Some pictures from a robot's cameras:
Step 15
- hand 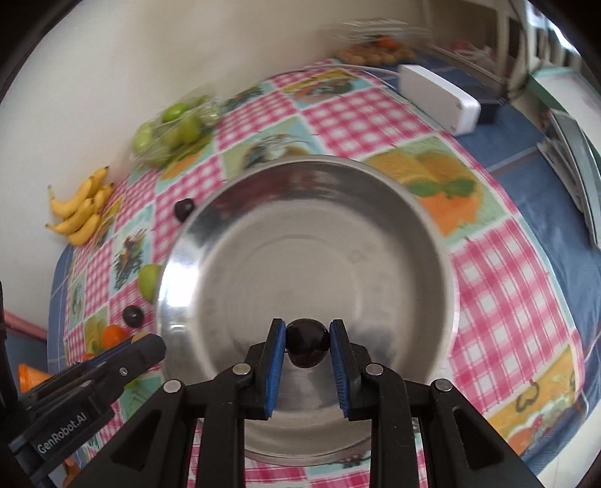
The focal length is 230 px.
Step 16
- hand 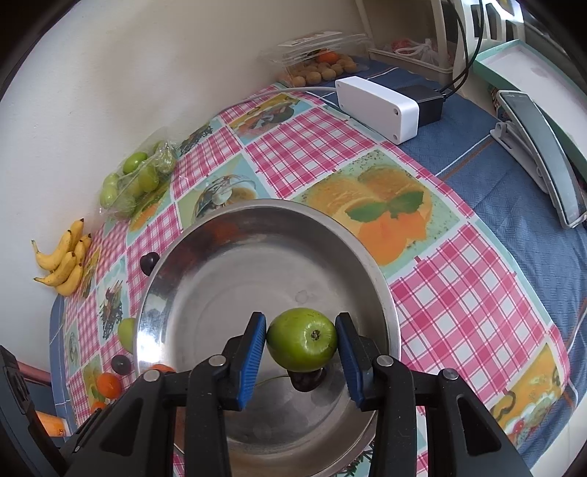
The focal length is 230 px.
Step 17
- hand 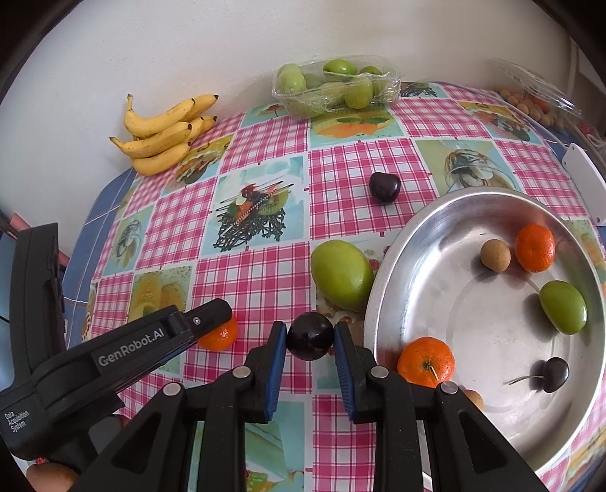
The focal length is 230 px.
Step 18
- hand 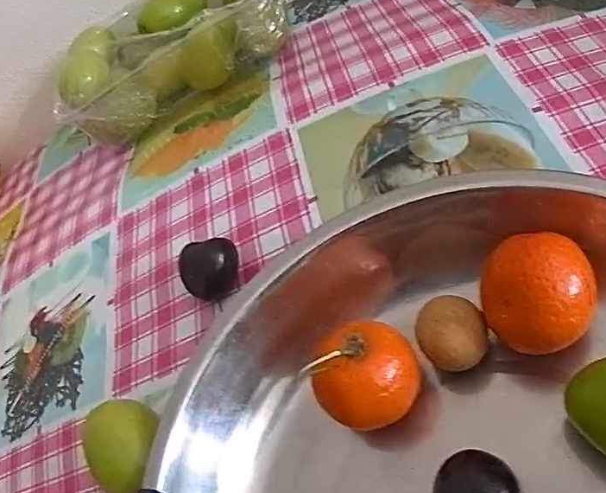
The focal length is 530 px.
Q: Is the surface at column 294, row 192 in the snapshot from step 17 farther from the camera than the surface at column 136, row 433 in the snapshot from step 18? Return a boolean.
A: True
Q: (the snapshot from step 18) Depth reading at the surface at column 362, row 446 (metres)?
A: 0.178
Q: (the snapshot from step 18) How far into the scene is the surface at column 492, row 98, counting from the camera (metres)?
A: 0.251
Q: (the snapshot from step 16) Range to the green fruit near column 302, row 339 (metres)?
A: 0.100
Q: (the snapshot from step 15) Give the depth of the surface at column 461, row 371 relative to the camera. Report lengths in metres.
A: 0.119
